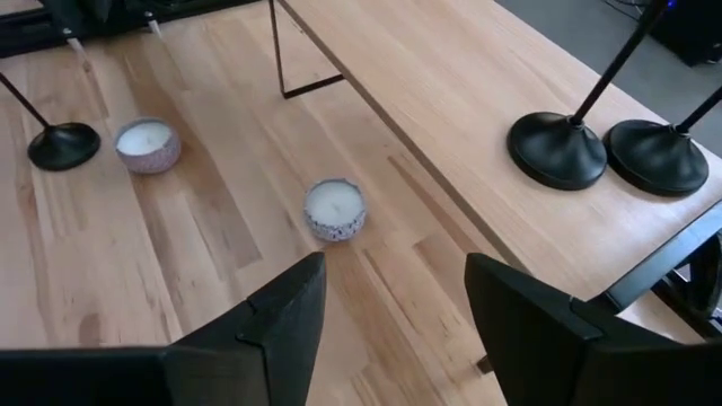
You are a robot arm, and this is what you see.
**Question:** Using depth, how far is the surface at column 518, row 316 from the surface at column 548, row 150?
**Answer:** 20.1 centimeters

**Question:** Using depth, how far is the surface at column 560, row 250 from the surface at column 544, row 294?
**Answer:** 16.2 centimeters

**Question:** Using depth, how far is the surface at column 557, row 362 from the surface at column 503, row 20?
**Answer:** 37.5 centimeters

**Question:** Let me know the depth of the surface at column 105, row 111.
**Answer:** 45.6 centimeters

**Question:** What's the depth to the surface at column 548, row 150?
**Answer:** 24.7 centimeters

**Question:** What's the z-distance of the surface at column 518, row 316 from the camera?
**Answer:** 7.7 centimeters

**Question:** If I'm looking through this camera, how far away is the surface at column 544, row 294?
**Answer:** 7.7 centimeters

